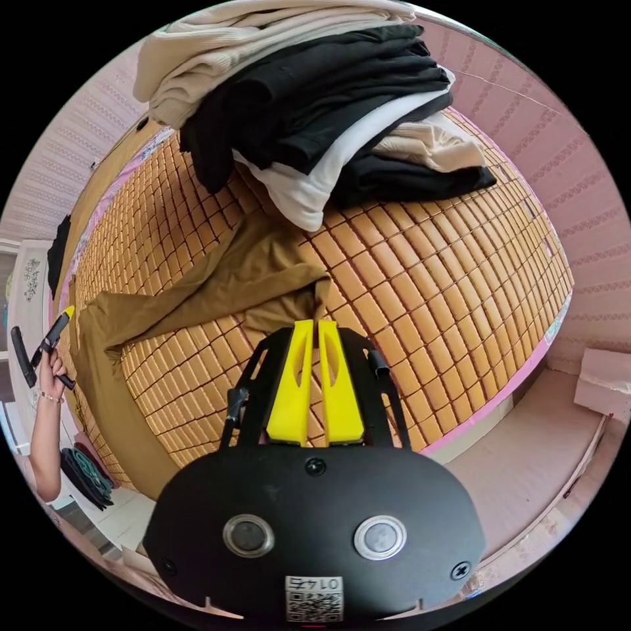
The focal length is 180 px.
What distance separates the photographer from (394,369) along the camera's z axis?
0.18 m

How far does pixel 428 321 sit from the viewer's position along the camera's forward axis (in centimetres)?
17.7

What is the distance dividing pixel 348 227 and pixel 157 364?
1.137 feet

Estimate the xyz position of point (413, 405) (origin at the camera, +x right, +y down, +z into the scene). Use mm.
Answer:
(108, 91, 178)

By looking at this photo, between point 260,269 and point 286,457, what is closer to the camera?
point 286,457

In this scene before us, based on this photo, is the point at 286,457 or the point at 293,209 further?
the point at 293,209

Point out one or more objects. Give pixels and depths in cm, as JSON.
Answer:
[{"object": "bed mat", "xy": [427, 276], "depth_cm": 17.6}, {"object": "brown long sleeve", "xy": [217, 282], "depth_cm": 20.5}]

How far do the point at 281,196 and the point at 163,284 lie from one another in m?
0.23

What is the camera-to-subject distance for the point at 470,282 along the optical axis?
0.556 ft

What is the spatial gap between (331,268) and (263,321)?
0.308 ft

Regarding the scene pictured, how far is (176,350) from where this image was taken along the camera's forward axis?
0.733ft

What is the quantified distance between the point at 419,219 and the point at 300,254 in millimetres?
147

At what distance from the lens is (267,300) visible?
0.638 feet

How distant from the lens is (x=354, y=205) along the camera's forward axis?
0.18 meters

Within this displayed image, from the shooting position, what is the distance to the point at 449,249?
173 millimetres

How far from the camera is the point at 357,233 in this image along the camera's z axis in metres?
0.19

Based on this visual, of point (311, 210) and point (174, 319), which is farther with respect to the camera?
point (174, 319)

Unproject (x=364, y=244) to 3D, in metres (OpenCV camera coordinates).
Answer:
(0.052, -0.084, 0.185)
